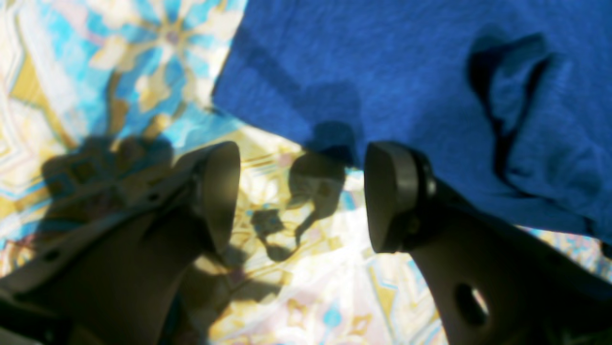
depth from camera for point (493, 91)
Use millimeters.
169
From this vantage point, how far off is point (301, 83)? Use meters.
0.131
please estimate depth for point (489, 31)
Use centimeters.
17.3
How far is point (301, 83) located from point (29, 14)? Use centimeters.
10.7
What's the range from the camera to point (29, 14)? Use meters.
0.093
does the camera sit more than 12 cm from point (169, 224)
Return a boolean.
false
